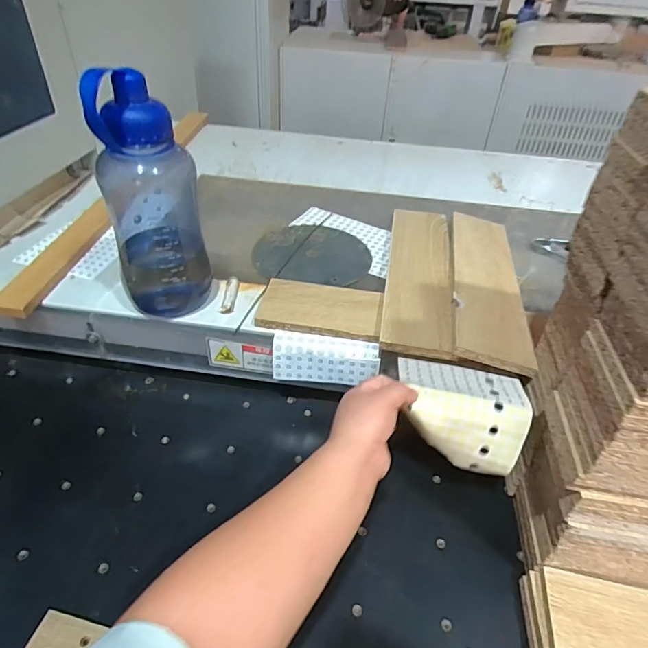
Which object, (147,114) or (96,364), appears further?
(96,364)

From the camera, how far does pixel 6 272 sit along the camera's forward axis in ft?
2.202

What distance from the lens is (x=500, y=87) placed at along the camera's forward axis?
2063mm

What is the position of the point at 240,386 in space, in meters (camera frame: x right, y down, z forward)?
(-0.117, 0.087, 0.641)

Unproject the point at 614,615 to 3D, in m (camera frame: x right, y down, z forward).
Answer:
(0.257, 0.258, 0.405)

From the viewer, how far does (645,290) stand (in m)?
0.306

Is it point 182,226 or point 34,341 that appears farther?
point 34,341

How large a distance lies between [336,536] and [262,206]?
1.992 feet

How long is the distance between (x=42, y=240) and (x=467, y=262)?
2.193ft

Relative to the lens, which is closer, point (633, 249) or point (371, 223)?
point (633, 249)

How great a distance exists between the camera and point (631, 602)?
0.414 metres

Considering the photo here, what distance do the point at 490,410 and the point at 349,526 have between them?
7.35 inches

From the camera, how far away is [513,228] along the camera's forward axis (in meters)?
0.800

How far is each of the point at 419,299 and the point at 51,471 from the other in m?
0.482

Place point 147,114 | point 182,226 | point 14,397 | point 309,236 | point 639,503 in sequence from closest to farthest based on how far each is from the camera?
point 639,503 → point 147,114 → point 182,226 → point 14,397 → point 309,236

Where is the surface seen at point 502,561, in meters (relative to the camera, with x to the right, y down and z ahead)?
(0.184, 0.244, 0.470)

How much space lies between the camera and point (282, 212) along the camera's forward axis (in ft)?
2.662

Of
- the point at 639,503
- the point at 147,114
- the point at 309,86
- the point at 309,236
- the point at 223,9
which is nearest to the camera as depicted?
the point at 639,503

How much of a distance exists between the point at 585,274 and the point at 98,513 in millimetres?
536

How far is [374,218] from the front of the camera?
2.615 ft

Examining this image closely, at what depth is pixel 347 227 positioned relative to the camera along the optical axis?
784mm

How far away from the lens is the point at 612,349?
344 millimetres

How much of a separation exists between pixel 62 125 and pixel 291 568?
86.4 cm
